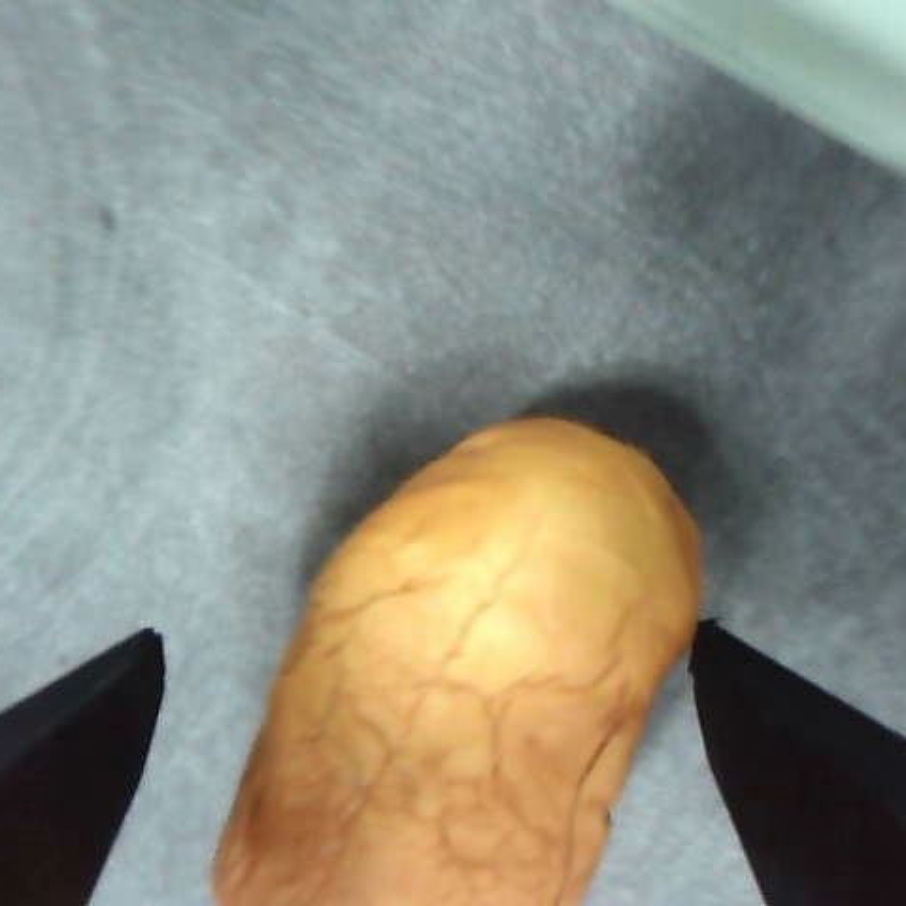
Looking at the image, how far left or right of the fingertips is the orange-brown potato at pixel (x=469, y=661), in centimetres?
0.4 centimeters to the right, approximately.
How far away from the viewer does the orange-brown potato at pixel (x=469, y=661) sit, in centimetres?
About 10.3 centimeters from the camera.
